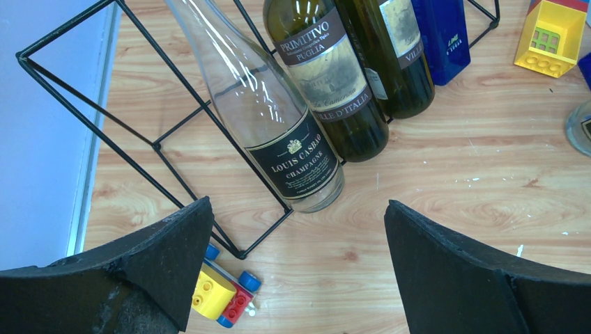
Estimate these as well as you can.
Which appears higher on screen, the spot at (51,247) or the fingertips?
In the image, the fingertips appear higher than the spot at (51,247).
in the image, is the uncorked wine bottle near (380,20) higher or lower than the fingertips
The uncorked wine bottle near (380,20) is higher in the image.
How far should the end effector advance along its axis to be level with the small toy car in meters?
The small toy car: 0.009 metres.
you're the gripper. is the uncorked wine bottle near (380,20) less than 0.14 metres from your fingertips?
no
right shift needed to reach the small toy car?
no
